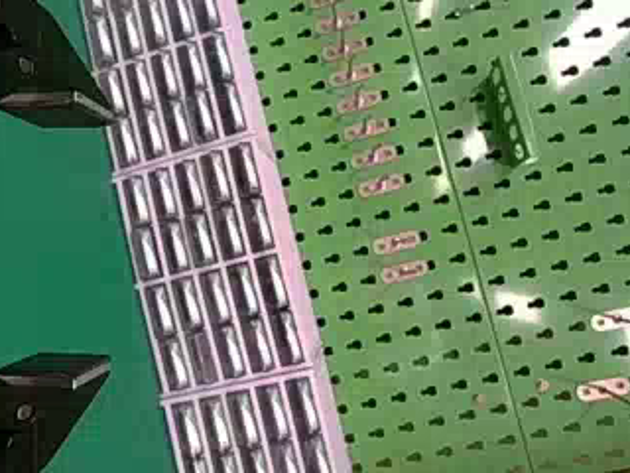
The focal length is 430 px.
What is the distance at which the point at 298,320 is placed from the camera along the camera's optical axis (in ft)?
1.915

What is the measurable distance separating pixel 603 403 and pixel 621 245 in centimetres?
24.7

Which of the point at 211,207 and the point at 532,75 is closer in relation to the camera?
the point at 211,207

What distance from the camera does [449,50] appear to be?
722 mm

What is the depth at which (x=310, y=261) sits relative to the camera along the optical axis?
732 mm

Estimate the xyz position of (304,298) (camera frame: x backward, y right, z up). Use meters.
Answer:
(-0.671, -0.018, -0.098)

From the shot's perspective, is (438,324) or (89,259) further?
(438,324)

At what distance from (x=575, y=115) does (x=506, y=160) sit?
5.13 inches

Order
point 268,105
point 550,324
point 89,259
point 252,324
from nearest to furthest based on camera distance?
point 89,259 → point 252,324 → point 550,324 → point 268,105

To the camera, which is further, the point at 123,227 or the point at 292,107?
the point at 292,107

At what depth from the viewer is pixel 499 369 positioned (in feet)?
2.261

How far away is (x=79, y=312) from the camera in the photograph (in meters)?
0.471

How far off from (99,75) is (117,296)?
0.336 meters

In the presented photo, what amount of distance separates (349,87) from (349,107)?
35 millimetres

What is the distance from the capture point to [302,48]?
2.470 ft

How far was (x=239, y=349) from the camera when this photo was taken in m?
0.581

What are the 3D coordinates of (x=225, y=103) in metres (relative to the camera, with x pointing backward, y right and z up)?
(-0.604, -0.129, 0.190)

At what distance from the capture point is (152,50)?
0.621 meters

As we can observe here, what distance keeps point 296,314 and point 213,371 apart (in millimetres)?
141

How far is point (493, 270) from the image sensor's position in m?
0.697

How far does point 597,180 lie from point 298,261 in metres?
0.493

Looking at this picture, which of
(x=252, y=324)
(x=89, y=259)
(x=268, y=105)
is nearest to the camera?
(x=89, y=259)

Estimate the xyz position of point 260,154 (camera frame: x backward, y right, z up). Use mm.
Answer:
(-626, -80, 120)
